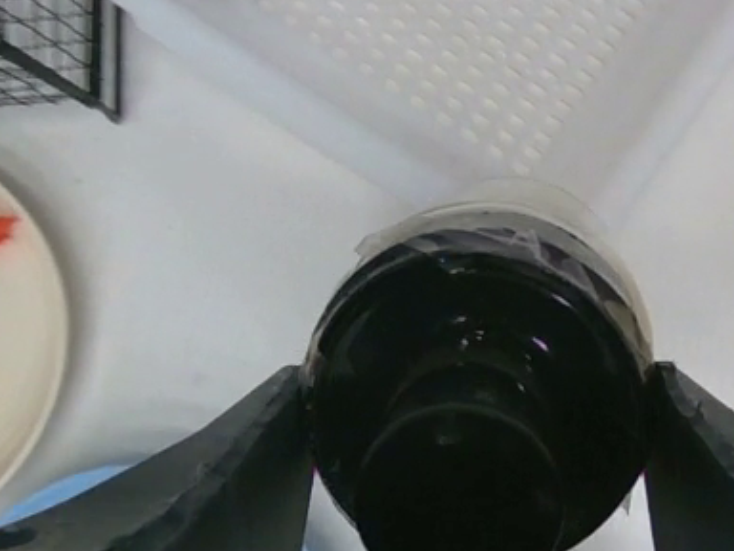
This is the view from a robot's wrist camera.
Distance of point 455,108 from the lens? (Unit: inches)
~16.5 inches.
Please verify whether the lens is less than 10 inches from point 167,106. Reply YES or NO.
NO.
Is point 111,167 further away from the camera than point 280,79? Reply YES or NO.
YES.
